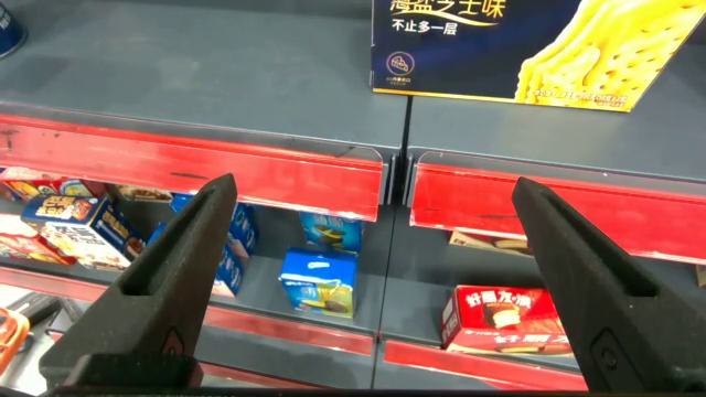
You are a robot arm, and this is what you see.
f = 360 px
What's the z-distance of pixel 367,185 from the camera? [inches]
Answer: 8.8in.
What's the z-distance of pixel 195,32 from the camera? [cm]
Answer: 29.6cm.
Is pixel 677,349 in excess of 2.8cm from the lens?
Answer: Yes.
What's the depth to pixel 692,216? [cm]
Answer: 19.6cm.
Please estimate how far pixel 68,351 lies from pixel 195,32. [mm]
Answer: 296mm.
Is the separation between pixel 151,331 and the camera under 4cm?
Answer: No.
